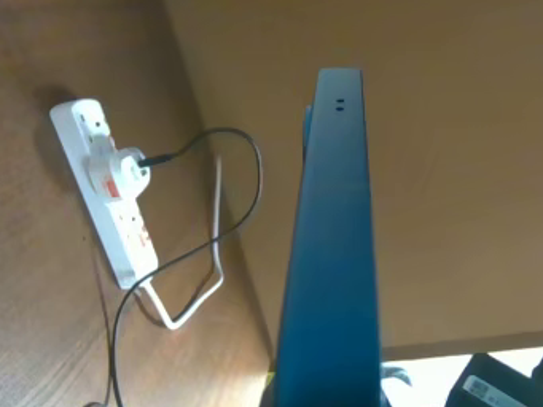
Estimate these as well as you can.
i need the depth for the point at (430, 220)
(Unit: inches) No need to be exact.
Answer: 36 in
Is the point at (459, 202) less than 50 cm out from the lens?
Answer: no
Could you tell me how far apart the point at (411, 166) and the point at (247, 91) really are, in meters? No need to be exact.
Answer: 0.31 m
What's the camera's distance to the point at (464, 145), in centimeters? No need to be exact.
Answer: 86 cm
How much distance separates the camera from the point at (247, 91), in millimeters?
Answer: 914 mm
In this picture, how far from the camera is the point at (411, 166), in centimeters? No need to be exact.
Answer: 89 cm
